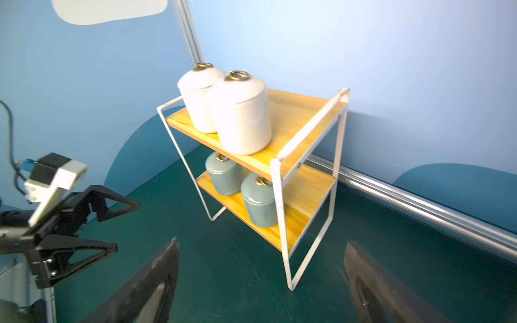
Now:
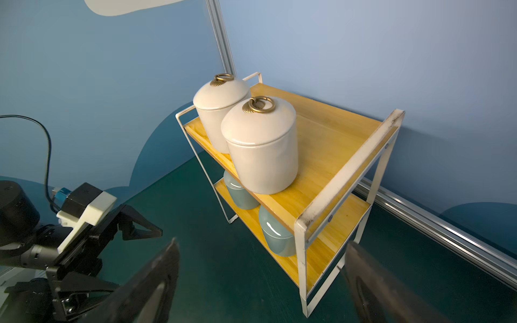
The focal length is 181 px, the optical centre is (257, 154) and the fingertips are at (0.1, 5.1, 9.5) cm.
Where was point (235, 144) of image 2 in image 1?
[219, 106]
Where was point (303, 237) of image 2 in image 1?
[278, 174]
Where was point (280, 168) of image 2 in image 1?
[256, 128]
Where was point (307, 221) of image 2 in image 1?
[280, 159]
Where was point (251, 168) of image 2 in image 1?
[233, 127]
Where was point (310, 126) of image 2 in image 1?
[279, 108]
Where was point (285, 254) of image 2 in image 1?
[267, 225]
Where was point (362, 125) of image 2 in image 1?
[319, 103]
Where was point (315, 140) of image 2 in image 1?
[284, 116]
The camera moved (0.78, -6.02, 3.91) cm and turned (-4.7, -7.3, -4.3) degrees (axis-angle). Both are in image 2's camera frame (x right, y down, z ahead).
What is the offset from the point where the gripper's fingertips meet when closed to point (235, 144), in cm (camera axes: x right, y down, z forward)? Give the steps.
Same point in image 1: (219, 106)
Lens distortion: small
Corrected for the turn = (219, 106) rotated by (4.7, 7.3, 4.3) degrees = (246, 89)
Parallax in y = 89 - 144 = -55 px
Pixels from centre = 89 - 154 = -65 px
Depth = (focal length · move down - pixels from centre · move ahead) / parallax = (181 · (-6.02) - (-65) · 3.91) / (-55) = (-1089.62 - (-254.15)) / (-55) = -835.47 / (-55) = 15.2 cm
Right of the camera = (x - centre x) · depth / focal length = (235 - 257) · 15.2 / 181 = -1.8 cm
Down from the camera = (y - centre y) · depth / focal length = (144 - 154) · 15.2 / 181 = -0.8 cm
From the fingertips = (right, down, depth) - fingertips = (-1.8, -0.8, 15.2) - (0.1, 5.1, 9.5) = (-1.9, -5.9, 5.7) cm
Would the fingertips close on that exact spot? no
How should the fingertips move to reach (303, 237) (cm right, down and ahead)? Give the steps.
Same point in image 1: (278, 174)
Lens distortion: small
Corrected for the turn = (278, 174) rotated by (4.7, 7.3, 4.3) degrees = (301, 162)
Parallax in y = 162 - 237 = -75 px
Pixels from centre = 162 - 154 = 8 px
Depth = (focal length · move down - pixels from centre · move ahead) / parallax = (181 · (-6.02) - 8 · 3.91) / (-75) = (-1089.62 - 31.28) / (-75) = -1120.9 / (-75) = 14.9 cm
Right of the camera ≈ 3.7 cm
Down from the camera ≈ 6.3 cm
From the fingertips = (right, down, depth) - fingertips = (3.7, 6.3, 14.9) - (0.1, 5.1, 9.5) = (3.6, 1.2, 5.4) cm
Would the fingertips close on that exact spot? no
